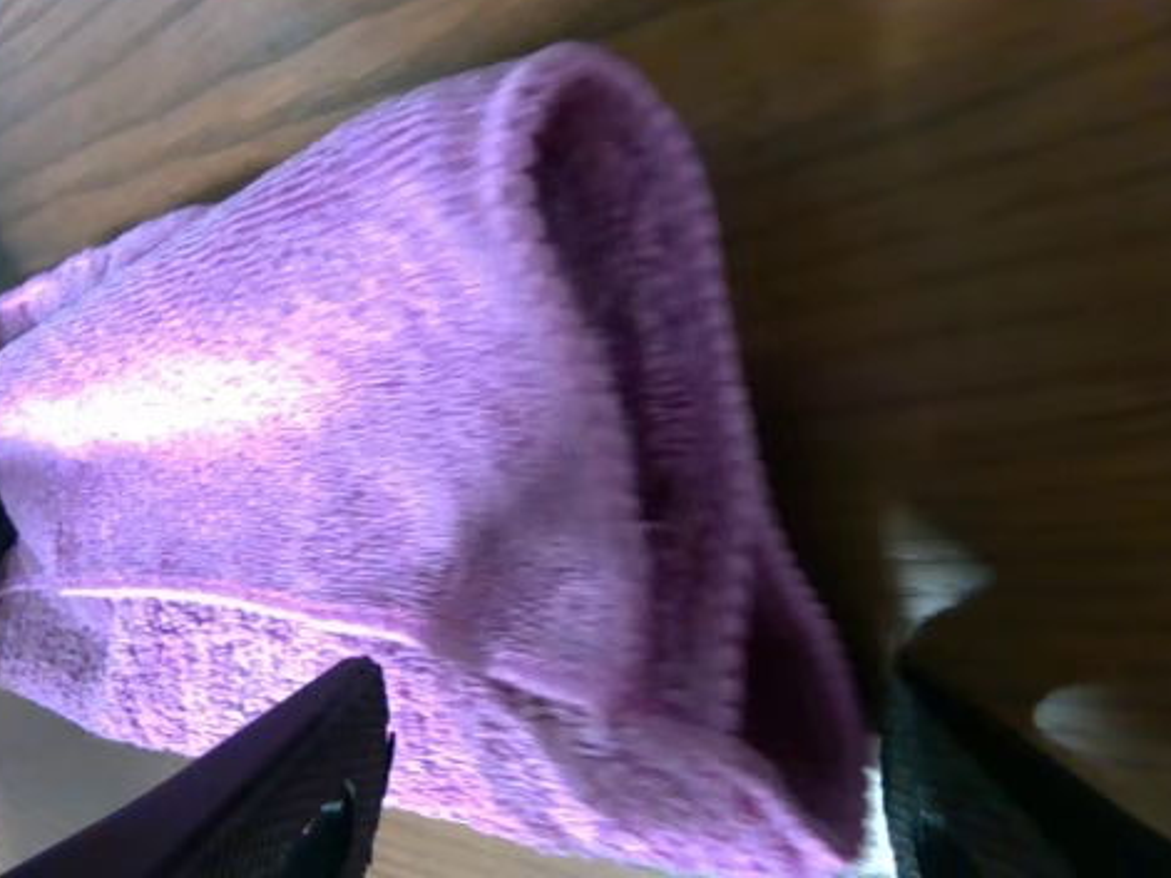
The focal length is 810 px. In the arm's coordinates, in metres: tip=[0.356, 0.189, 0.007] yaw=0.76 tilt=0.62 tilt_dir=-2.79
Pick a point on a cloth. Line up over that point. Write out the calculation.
Cloth: at (349, 416)
Spot straight below the gripper: (630, 722)
Offset right in the picture ~ -0.055 m
Offset up in the picture ~ 0.030 m
Picture right, in the arm's axes = (cos(yaw), sin(yaw)) = (cos(0.76), sin(0.76)) = (0.725, 0.689)
Picture up, in the arm's axes = (-sin(yaw), cos(yaw)) = (-0.689, 0.725)
Move = offset right * picture right + offset up * picture up = -0.055 * (0.725, 0.689) + 0.030 * (-0.689, 0.725) = (-0.061, -0.016) m
New position = tip + move = (0.356, 0.189) + (-0.061, -0.016) = (0.295, 0.173) m
Distance to move = sqrt((-0.061)**2 + (-0.016)**2) = 0.063 m
Lined up to begin with (within 0.02 m)? 0.063 >= 0.02, so no
